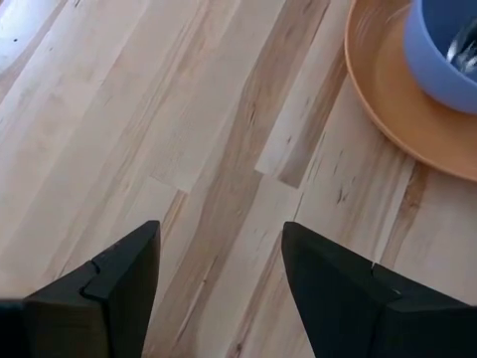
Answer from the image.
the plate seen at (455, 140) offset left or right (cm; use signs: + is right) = 23.4
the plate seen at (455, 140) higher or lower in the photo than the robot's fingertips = higher
